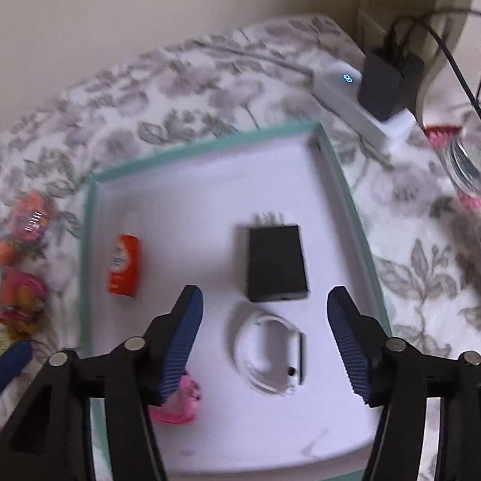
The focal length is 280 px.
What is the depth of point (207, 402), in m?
0.173
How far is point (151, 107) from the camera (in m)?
0.309
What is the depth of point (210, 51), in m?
0.349
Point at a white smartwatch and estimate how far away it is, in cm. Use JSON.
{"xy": [269, 355], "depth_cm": 18.6}
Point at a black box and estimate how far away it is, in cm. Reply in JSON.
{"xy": [276, 263], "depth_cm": 18.6}
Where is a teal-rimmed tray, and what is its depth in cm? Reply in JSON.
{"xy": [340, 190], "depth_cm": 22.2}
